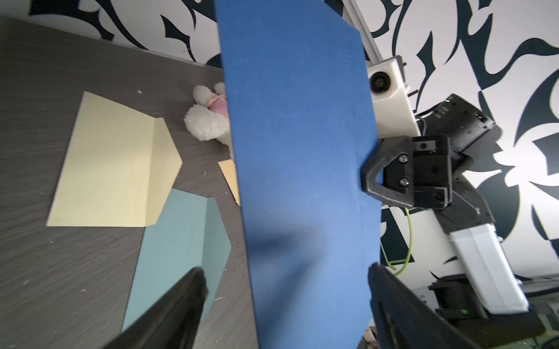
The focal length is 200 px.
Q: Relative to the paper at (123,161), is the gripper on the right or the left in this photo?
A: right
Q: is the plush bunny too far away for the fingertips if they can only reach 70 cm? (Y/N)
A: N
